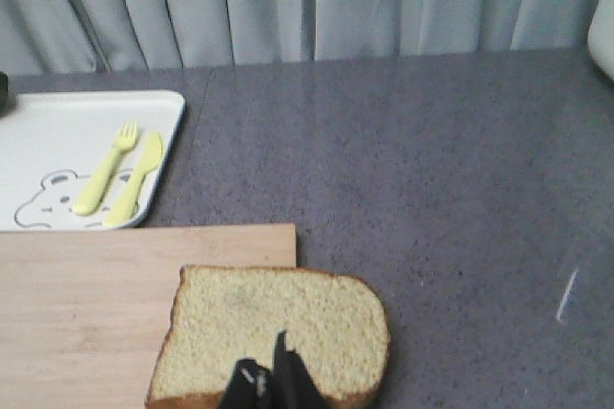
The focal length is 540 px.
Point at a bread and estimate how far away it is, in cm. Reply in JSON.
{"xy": [230, 313], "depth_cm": 35.4}
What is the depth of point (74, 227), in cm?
48.4
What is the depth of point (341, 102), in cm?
63.4
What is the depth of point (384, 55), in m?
0.722
